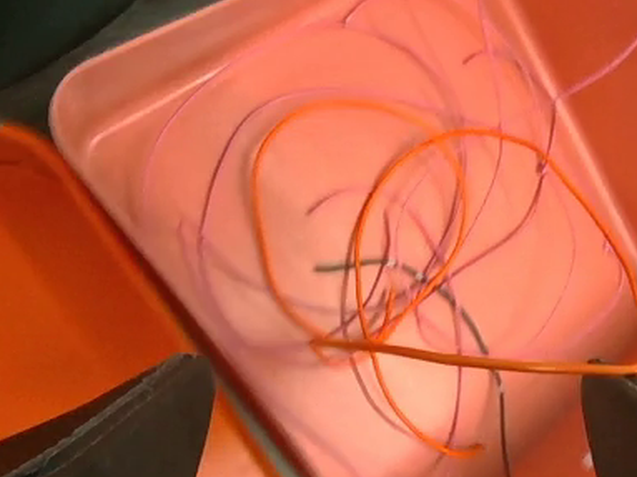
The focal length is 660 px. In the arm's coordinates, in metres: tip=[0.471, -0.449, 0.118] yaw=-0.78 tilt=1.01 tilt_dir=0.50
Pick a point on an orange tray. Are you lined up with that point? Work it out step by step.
Orange tray: pixel (22, 309)
Spot straight below the gripper: (291, 357)
Error right in the image ≈ -0.082 m
Error up in the image ≈ 0.015 m
Image right, in the arm's axes = (cos(yaw), sin(yaw)) = (cos(-0.78), sin(-0.78)) = (0.711, -0.703)
Image up, in the arm's axes = (-sin(yaw), cos(yaw)) = (0.703, 0.711)
Move = error right × image right + error up × image up = -0.082 × (0.711, -0.703) + 0.015 × (0.703, 0.711) = (-0.048, 0.068) m
New position = tip + move = (0.471, -0.449) + (-0.048, 0.068) = (0.423, -0.381) m
Length of the move = √((-0.048)² + 0.068²) = 0.083 m
Lined up (within 0.02 m)? 0.083 ≥ 0.02, so no
